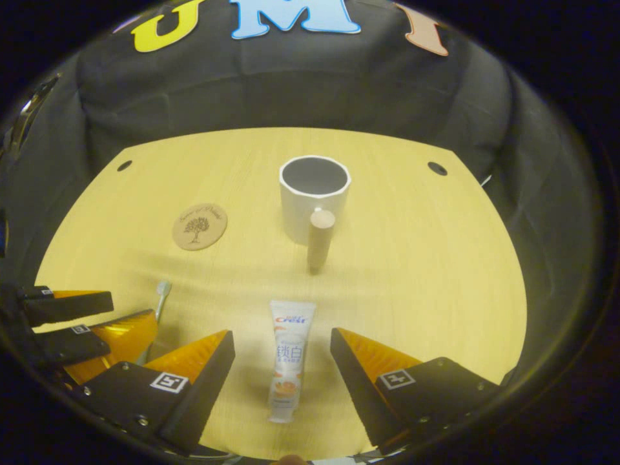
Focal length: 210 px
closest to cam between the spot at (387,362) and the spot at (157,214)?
spot at (387,362)
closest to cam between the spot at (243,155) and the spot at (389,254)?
spot at (389,254)
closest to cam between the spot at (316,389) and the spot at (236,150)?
spot at (316,389)
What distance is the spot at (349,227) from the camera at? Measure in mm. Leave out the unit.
300
